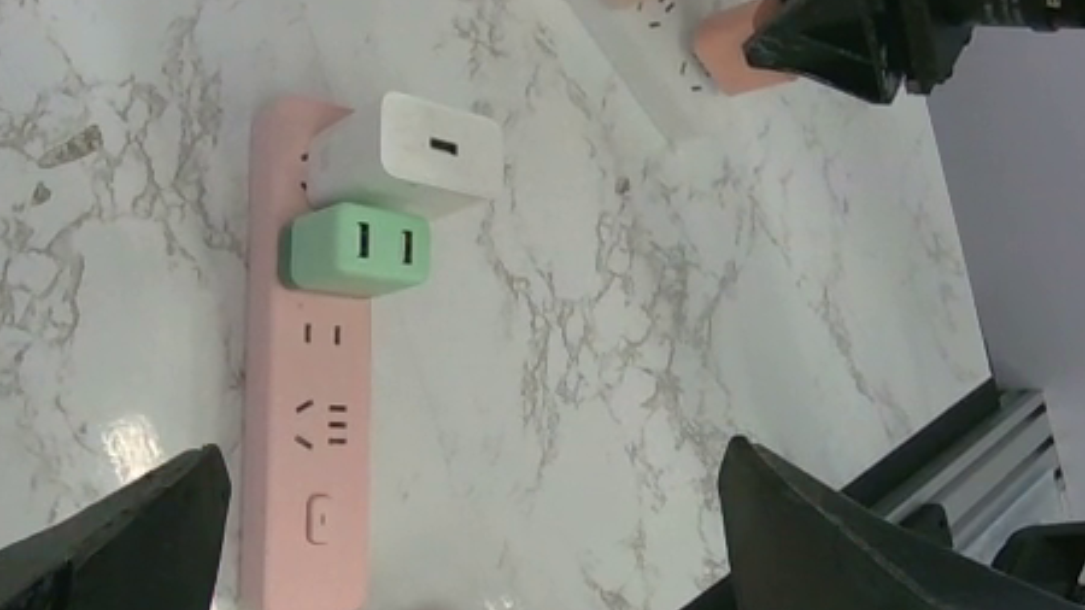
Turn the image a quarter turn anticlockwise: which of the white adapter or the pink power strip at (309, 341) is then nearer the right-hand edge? the pink power strip
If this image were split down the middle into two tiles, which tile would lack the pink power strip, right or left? right
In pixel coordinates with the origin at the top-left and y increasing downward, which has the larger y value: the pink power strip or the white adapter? the pink power strip
